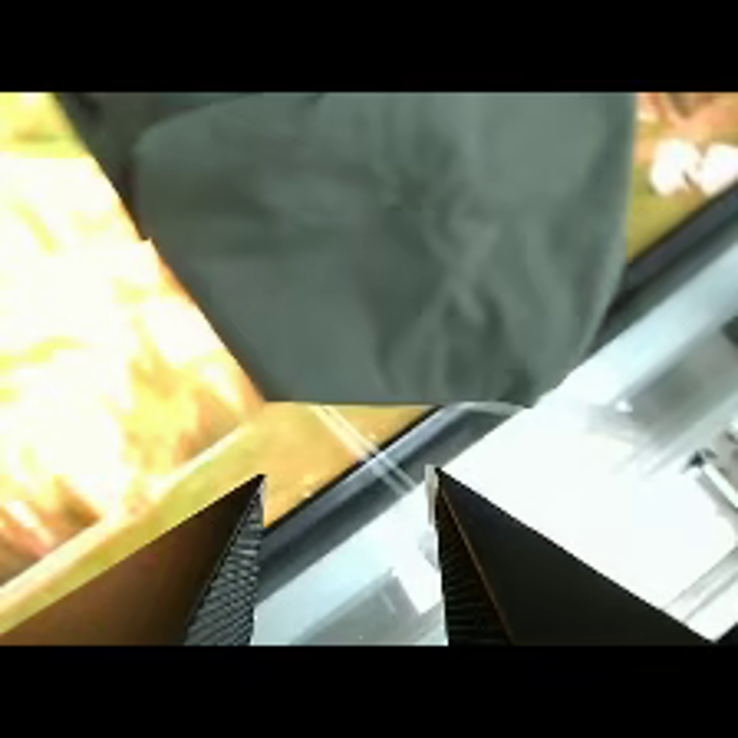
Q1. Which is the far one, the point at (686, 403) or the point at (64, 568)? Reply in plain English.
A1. Probably the point at (686, 403).

